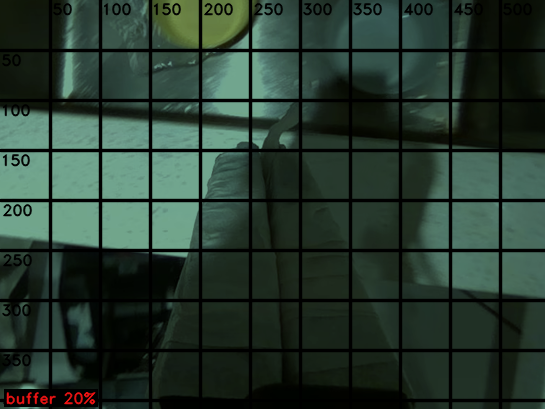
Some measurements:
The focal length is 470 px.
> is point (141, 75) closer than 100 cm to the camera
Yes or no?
yes
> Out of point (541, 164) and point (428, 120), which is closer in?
point (541, 164)
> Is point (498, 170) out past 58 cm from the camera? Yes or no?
no
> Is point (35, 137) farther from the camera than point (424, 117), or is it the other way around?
point (424, 117)
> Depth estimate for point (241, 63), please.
52 cm
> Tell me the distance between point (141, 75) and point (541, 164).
40 cm
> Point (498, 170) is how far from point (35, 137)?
34 cm
